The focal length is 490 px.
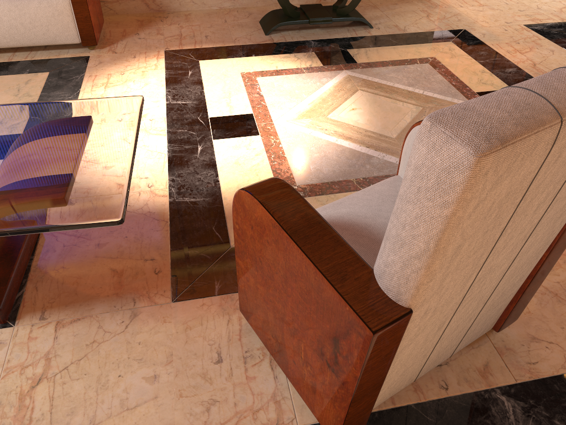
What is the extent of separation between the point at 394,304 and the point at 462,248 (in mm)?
173

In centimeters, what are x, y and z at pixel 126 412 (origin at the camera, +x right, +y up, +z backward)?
(-43, -61, -136)

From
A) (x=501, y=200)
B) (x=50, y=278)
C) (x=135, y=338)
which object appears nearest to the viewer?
(x=501, y=200)

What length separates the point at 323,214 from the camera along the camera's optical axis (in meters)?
1.46

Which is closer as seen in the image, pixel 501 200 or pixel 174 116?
pixel 501 200

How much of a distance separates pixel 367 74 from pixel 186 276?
1952 millimetres

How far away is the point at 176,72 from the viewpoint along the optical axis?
3157mm

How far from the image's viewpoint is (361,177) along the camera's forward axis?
7.38 feet

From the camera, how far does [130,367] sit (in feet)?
4.83

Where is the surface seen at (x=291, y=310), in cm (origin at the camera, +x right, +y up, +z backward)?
(2, -29, -120)

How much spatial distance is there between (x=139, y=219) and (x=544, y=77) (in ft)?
5.23

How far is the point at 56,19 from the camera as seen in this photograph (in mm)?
3253

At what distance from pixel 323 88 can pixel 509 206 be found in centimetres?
223

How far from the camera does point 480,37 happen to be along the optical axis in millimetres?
3670

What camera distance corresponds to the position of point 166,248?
6.16 ft

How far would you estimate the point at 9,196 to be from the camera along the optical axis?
4.37ft

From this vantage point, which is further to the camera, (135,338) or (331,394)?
(135,338)

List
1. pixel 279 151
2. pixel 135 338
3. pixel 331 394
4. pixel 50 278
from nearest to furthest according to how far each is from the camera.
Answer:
pixel 331 394
pixel 135 338
pixel 50 278
pixel 279 151

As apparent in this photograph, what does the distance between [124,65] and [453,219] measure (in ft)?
9.67

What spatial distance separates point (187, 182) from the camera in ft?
7.26

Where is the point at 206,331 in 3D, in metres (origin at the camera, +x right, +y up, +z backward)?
(-0.25, -0.45, -1.57)

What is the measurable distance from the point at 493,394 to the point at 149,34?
3325 millimetres

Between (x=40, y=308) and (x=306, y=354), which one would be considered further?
(x=40, y=308)
